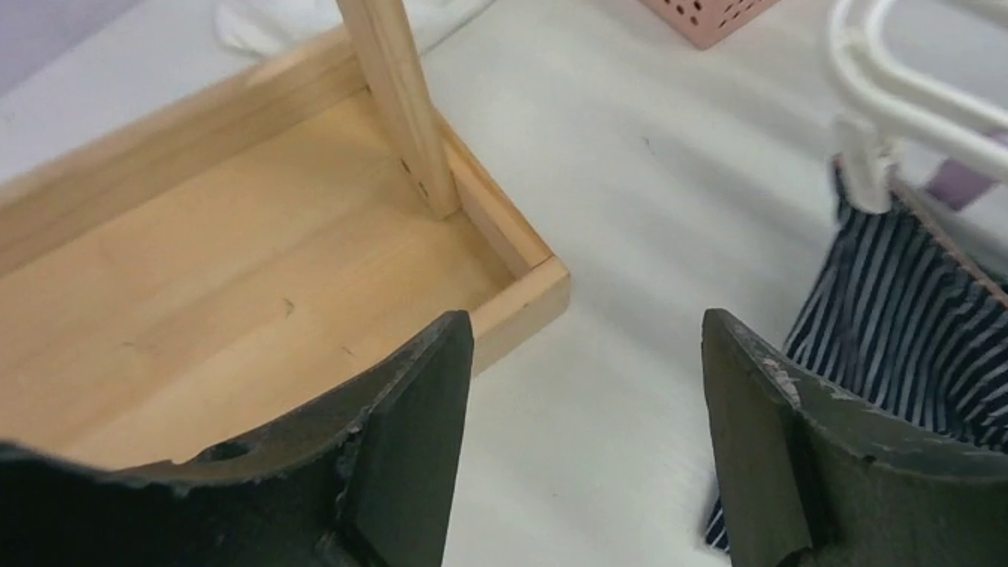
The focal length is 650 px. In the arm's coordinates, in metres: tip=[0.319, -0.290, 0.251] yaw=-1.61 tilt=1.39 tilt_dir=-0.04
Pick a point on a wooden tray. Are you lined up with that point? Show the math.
Wooden tray: at (222, 256)
Going straight down, the gripper lands at: (584, 485)
Gap right in the picture ≈ -0.223 m
Gap up in the picture ≈ 0.131 m
Picture right, in the arm's axes = (cos(yaw), sin(yaw)) = (cos(-1.61), sin(-1.61)) = (-0.039, -0.999)
Picture up, in the arm's axes = (-sin(yaw), cos(yaw)) = (0.999, -0.039)
Move = gap right * picture right + gap up * picture up = -0.223 * (-0.039, -0.999) + 0.131 * (0.999, -0.039) = (0.140, 0.218) m
Goal = tip + move = (0.319, -0.290) + (0.140, 0.218) = (0.459, -0.072) m
Distance to move = sqrt(0.140^2 + 0.218^2) = 0.259 m
Lined up (within 0.02 m)? 0.259 >= 0.02, so no
